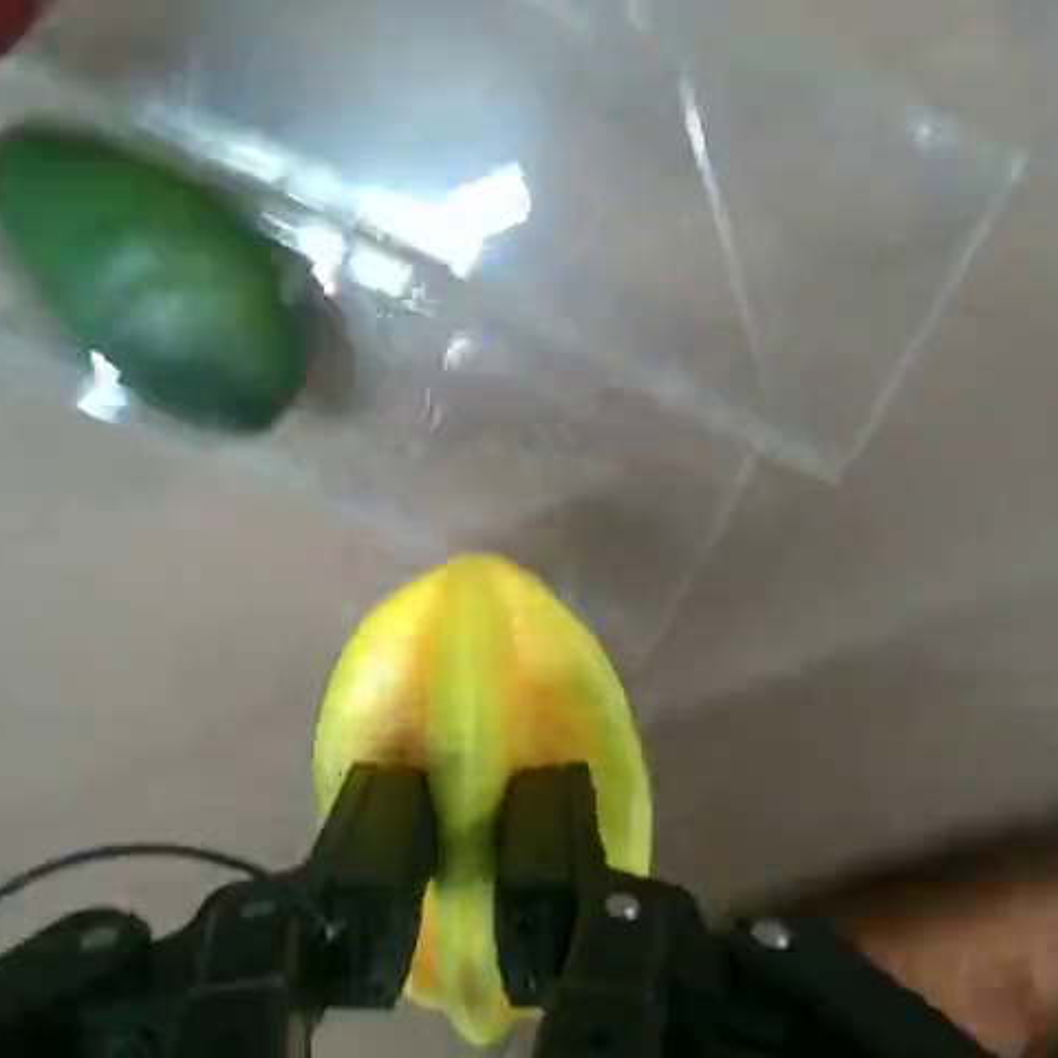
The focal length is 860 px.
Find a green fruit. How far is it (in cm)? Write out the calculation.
Location: (144, 258)
Endpoints: (82, 354), (204, 183)
Size in pixels = √((204 − 82)² + (354 − 183)²) = 210 px
Actual size ≈ 5.2 cm
Distance = focal length × actual size ÷ size in pixels = 860 × 5.2 ÷ 210 = 21.3 cm
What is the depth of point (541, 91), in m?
0.26
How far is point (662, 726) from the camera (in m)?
0.33
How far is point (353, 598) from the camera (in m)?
0.31
